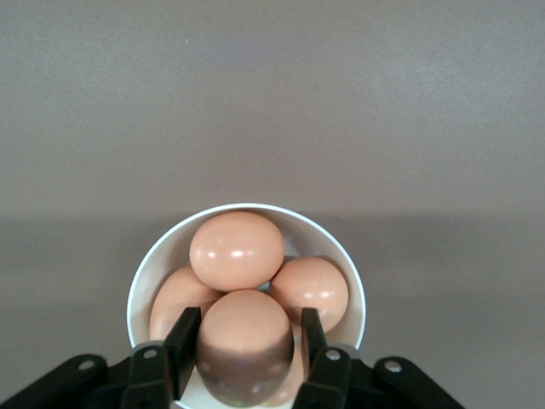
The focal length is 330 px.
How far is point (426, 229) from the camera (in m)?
0.206
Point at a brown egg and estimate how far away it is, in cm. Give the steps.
Pixel: (309, 281)
Endpoints: (291, 261), (333, 326)
Apparent span = √((333 - 291)² + (326 - 261)²) = 77 px
Actual span ≈ 3.8 cm
Depth = focal length × actual span / apparent span = 330 × 3.8 / 77 = 16.3 cm
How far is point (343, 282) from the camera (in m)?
0.167
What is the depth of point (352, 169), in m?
0.197
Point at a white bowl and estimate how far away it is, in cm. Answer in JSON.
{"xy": [307, 239], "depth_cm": 18.6}
